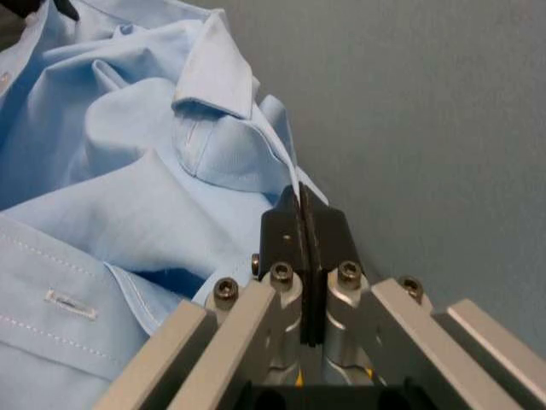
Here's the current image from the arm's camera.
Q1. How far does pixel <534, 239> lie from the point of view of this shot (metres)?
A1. 0.302 metres.

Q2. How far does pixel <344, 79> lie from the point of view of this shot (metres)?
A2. 0.370 metres.

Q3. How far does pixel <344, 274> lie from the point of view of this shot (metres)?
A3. 0.090 metres.

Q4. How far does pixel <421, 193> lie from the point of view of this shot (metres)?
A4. 0.355 metres.

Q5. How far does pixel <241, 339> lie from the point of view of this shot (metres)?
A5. 0.066 metres.

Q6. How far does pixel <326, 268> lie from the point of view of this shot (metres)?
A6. 0.095 metres.

